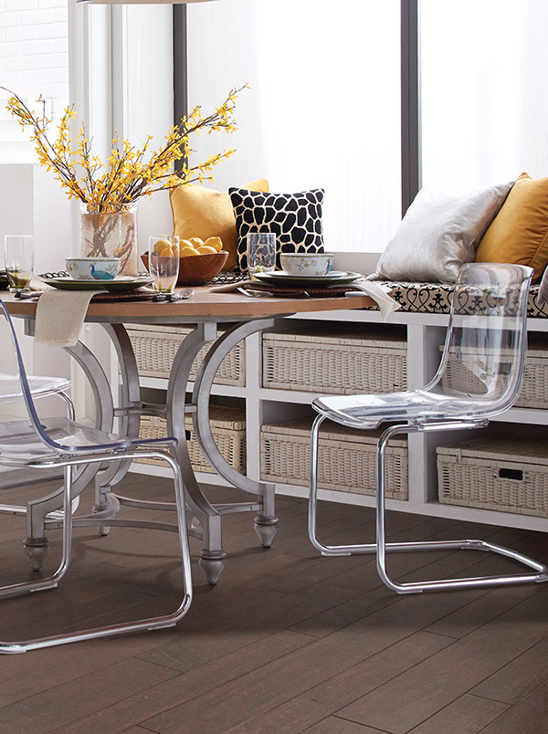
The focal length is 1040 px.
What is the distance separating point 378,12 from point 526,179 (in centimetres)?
108

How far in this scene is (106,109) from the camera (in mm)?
4535

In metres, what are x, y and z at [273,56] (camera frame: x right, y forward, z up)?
(0.00, 4.51, 1.35)

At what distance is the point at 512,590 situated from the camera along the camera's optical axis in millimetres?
2578

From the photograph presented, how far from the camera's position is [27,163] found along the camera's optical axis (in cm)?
466

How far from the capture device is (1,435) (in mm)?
2406

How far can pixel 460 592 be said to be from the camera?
101 inches

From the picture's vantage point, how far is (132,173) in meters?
2.73

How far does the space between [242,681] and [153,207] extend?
307cm

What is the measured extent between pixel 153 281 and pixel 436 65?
2.12 m

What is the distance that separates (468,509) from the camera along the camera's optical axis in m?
3.26

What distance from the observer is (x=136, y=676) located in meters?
2.05

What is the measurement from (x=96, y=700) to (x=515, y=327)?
135 centimetres

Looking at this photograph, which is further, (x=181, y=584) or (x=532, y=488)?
(x=532, y=488)

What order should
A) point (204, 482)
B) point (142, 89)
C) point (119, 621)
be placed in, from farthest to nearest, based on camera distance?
point (142, 89), point (204, 482), point (119, 621)

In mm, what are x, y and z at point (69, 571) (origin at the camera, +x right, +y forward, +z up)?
(-539, 2736, -539)

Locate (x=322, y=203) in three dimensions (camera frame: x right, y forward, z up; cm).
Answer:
(20, 428, 68)

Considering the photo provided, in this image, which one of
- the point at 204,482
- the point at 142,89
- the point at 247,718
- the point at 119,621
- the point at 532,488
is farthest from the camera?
the point at 142,89

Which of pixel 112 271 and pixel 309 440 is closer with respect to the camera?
pixel 112 271

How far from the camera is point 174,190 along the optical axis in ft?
13.9

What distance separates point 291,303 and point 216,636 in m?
0.75

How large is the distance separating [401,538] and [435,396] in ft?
1.74

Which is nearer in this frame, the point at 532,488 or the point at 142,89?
the point at 532,488
